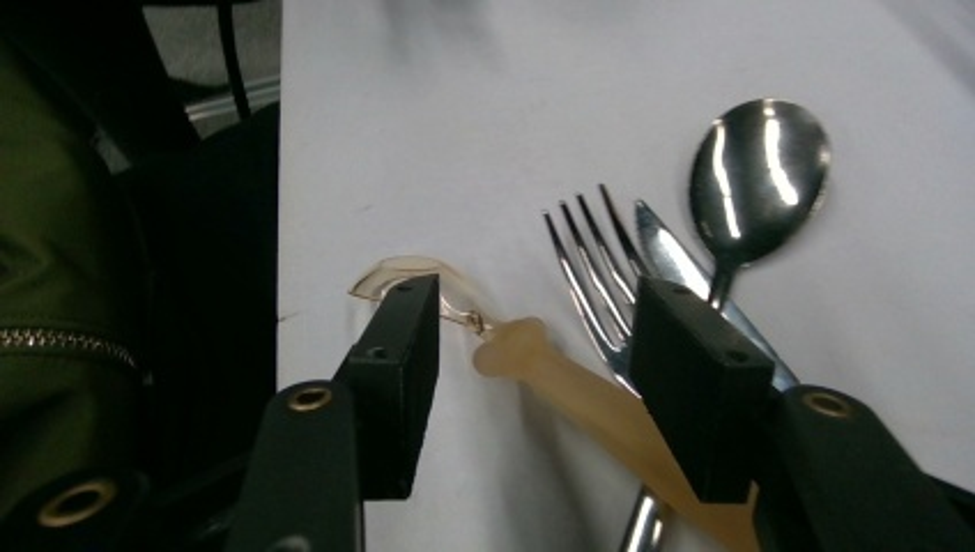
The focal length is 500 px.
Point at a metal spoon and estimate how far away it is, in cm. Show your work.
Position in the image: (755, 162)
Opposite edges: (700, 150), (789, 236)
Span in the image = √((789 − 700)² + (236 − 150)²) = 124 px
Real span ≈ 3.5 cm
Depth = focal length × real span ÷ span in the image = 500 × 3.5 ÷ 124 = 14.1 cm
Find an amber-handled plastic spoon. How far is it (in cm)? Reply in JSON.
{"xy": [576, 389], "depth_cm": 12.8}
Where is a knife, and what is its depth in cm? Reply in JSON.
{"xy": [677, 270], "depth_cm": 14.4}
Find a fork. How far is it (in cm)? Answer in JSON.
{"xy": [592, 277], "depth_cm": 14.7}
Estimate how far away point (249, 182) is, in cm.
24.6
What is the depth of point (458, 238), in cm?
15.9
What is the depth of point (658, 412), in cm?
8.6
